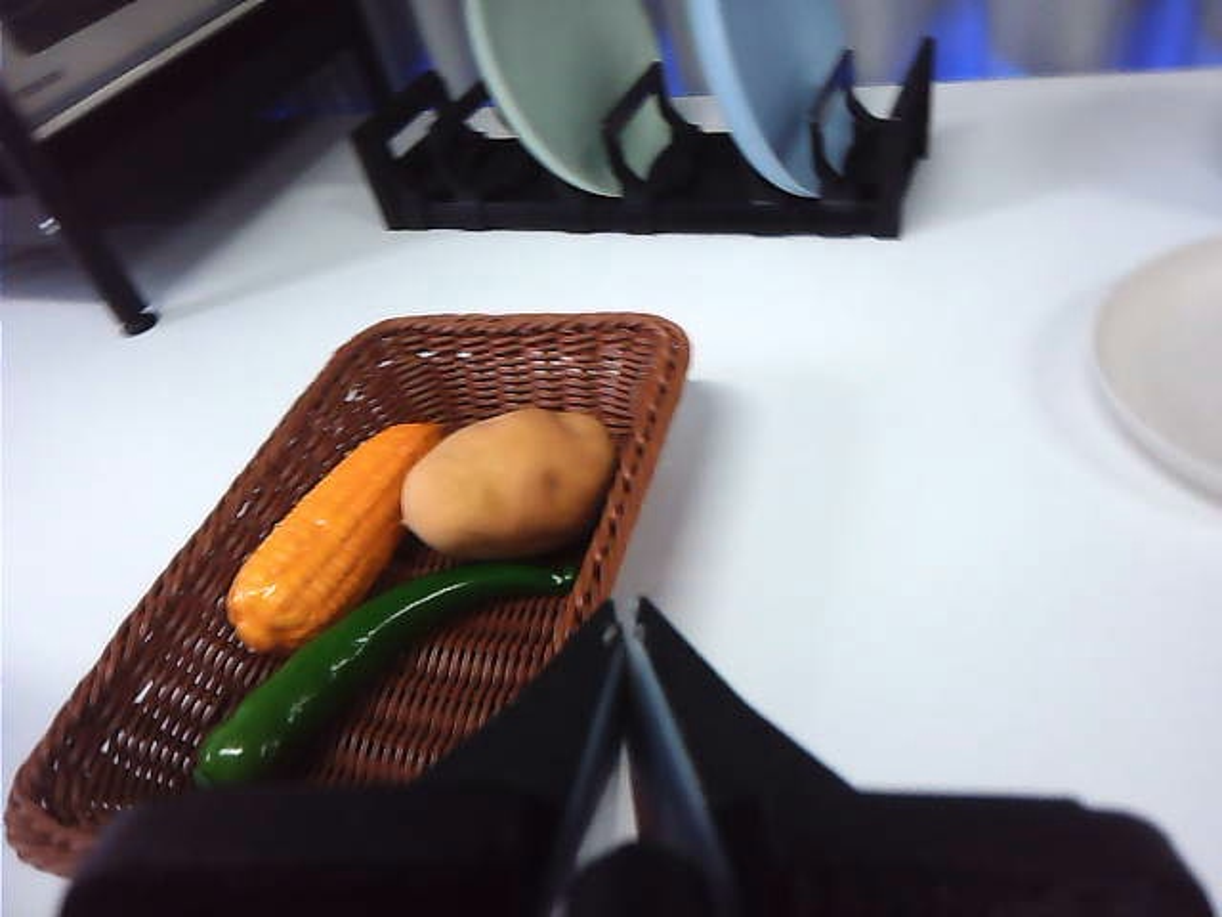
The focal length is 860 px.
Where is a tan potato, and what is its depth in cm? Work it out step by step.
Position in the image: (506, 480)
Edge pixels: (401, 489), (612, 475)
Apparent size = sqrt((612 - 401)^2 + (489 - 475)^2) = 211 px
Physical size ≈ 8.9 cm
Distance from the camera = focal length * physical size / apparent size = 860 * 8.9 / 211 = 36.3 cm
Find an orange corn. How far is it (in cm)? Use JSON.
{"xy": [327, 532], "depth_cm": 36.7}
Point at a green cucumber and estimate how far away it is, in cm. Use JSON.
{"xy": [363, 660], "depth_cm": 34.2}
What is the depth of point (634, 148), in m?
0.641
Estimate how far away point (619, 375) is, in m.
0.433
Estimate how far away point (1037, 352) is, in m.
0.448
